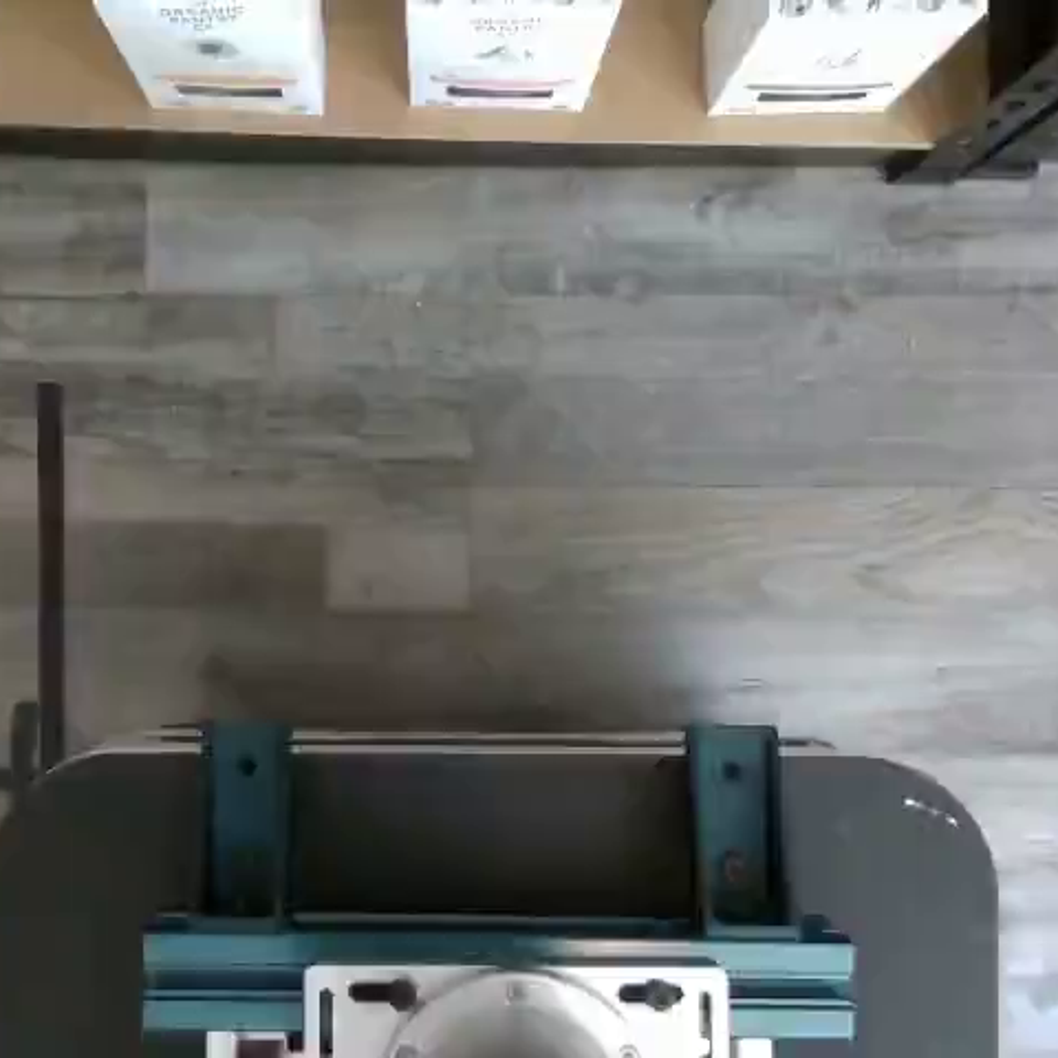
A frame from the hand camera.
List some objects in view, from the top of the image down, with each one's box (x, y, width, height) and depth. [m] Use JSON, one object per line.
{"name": "white box", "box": [705, 0, 282, 115], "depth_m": 0.800}
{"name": "white box", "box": [406, 0, 216, 110], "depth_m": 0.814}
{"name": "white box", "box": [95, 0, 229, 115], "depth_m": 0.825}

